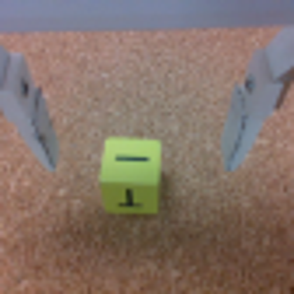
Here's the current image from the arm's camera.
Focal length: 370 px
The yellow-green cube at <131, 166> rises 4 cm from the table.
